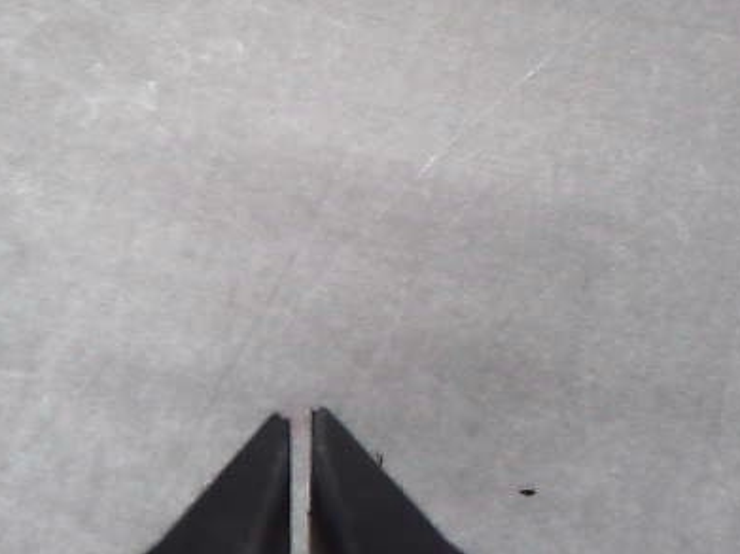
Q: Tell me by how much the spot at (x=326, y=248) is farther from the camera than the spot at (x=279, y=488). I need it in centimetres. Return JSON.
A: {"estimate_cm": 24.8}
Q: Work out how far the spot at (x=158, y=430) is from the camera's viewpoint. I need it in centimetres. Return JSON.
A: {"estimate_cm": 32.1}
Q: I'd like the distance from the camera to the spot at (x=349, y=284). I need it in centimetres. Return JSON.
A: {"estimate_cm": 34.4}
Q: how far away is the spot at (x=243, y=148) from the camera in this shot
I need it in centimetres. Return JSON.
A: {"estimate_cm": 36.7}
Q: Measure the spot at (x=279, y=488) to the spot at (x=326, y=248), straight line. I need it in centimetres. Return JSON.
A: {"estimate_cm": 25.1}
